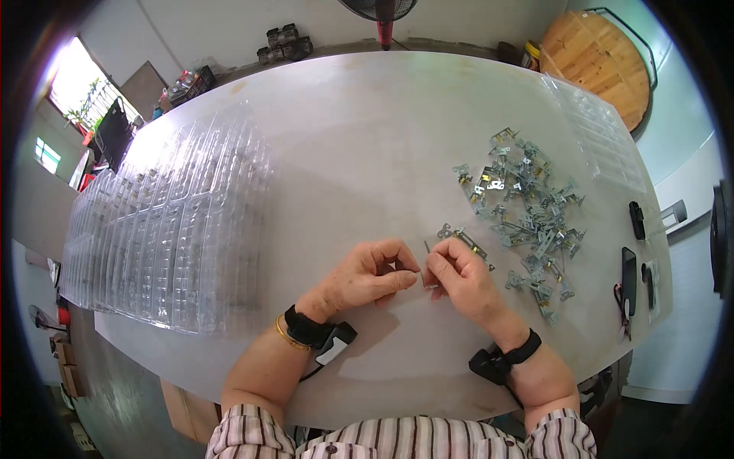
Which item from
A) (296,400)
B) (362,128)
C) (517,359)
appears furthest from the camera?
(362,128)

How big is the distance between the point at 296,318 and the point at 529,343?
319mm

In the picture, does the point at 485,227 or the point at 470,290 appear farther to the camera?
the point at 485,227

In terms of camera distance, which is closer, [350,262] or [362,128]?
[350,262]

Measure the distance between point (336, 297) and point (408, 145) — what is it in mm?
318

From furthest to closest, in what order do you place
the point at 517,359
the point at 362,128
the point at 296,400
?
1. the point at 362,128
2. the point at 296,400
3. the point at 517,359

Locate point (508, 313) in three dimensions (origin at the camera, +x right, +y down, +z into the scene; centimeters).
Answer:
(17.4, 9.5, 25.1)

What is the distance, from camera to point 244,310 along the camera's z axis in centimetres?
29.3

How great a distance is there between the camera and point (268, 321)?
355mm

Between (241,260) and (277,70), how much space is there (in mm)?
632

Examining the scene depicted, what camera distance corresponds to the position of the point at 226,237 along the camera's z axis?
10.90 inches

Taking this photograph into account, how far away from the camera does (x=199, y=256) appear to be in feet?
0.816

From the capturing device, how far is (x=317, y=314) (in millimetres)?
290

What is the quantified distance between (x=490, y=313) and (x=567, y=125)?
0.606 metres

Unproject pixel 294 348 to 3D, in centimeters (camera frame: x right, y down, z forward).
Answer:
(-10.3, 14.9, 28.3)

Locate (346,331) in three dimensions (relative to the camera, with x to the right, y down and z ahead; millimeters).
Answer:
(-33, 127, 306)

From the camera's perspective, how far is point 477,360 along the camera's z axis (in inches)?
11.12

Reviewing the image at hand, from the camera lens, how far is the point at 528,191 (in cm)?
37.9

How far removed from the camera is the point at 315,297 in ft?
0.954

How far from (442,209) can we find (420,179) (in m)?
0.067

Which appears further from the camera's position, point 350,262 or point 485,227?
point 485,227

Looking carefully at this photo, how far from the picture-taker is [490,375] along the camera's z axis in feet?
0.879

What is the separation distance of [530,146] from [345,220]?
0.421 metres
